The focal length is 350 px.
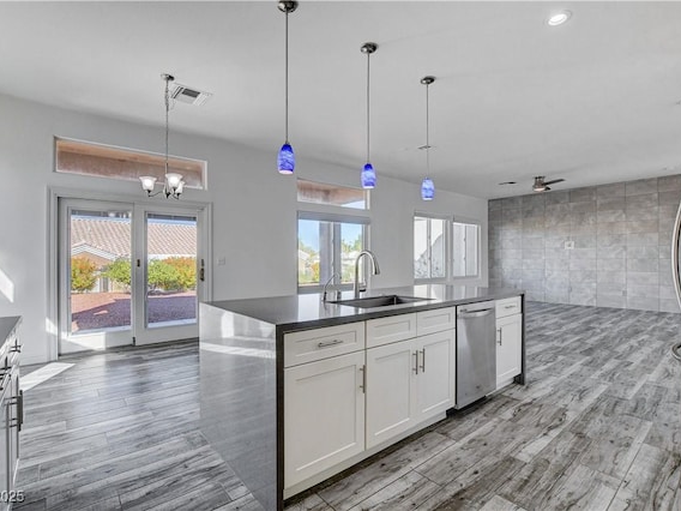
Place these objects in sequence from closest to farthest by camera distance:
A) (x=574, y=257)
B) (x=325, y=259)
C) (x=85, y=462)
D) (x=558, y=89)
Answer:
(x=85, y=462), (x=558, y=89), (x=325, y=259), (x=574, y=257)

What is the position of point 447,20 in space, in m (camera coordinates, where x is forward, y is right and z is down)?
(2.53, 0.77, -1.67)

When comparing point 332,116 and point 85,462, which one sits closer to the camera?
point 85,462

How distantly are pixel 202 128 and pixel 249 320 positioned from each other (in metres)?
3.78

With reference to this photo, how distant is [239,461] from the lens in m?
1.95

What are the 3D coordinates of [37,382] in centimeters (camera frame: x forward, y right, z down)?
(338, -288, 120)

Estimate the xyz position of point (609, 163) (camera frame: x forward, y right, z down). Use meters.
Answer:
(6.42, 4.88, -1.66)

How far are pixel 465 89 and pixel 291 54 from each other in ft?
5.84

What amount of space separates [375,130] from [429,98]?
1.07m

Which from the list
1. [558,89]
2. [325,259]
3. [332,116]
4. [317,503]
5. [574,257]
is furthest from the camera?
[574,257]

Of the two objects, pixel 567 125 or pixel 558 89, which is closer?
pixel 558 89

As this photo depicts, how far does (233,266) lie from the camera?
5332 millimetres

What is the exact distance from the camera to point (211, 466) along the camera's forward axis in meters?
2.08

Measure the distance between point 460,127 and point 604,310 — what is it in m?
6.10

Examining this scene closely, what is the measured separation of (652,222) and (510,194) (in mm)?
3041

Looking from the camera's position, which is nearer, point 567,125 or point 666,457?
point 666,457

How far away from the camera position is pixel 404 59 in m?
3.03

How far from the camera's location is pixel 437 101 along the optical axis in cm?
386

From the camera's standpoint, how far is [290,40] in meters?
2.75

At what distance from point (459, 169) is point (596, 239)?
13.8 feet

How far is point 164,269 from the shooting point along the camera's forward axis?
193 inches

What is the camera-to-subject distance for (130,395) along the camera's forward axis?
3.09 m

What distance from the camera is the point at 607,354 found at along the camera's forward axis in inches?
172
